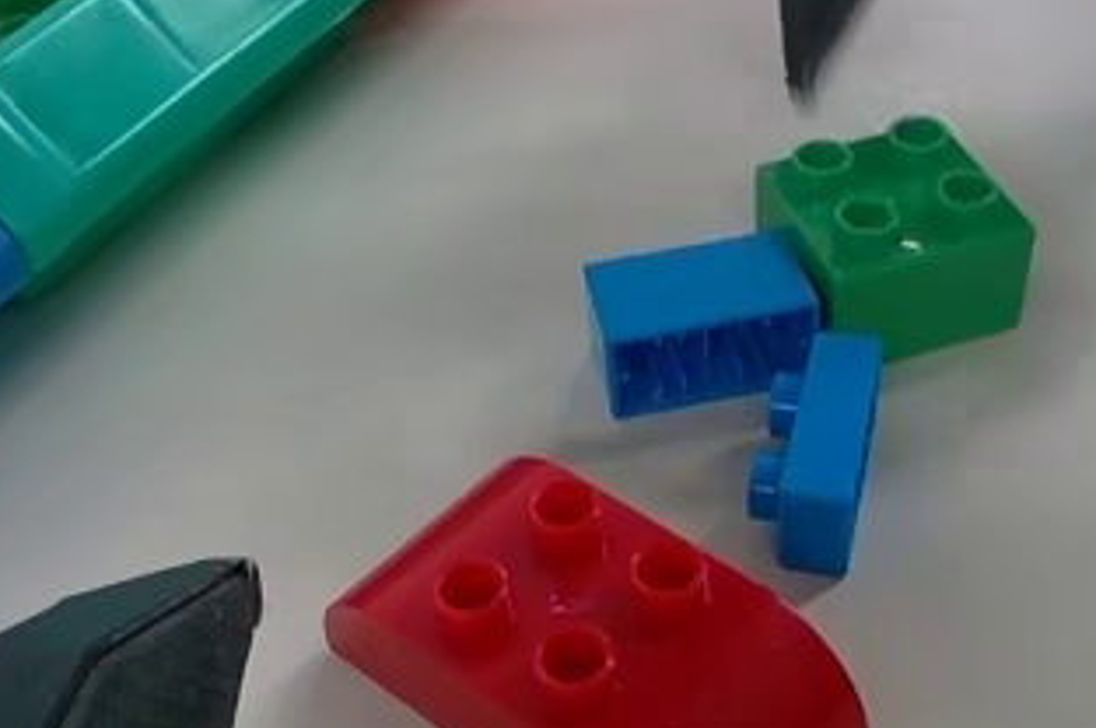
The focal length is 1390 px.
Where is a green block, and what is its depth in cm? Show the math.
Pixel: (915, 243)
Endpoints: (808, 262), (1018, 208)
Apparent size = √((1018 − 808)² + (262 − 208)²) = 217 px
True size ≈ 3.2 cm
Depth = focal length × true size ÷ apparent size = 1390 × 3.2 ÷ 217 = 20.5 cm
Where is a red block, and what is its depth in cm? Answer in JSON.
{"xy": [597, 656], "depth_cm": 15.2}
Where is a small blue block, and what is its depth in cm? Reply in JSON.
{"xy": [807, 488], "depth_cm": 17.5}
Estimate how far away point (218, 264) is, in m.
0.235
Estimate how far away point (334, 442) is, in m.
0.202
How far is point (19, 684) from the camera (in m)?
0.074
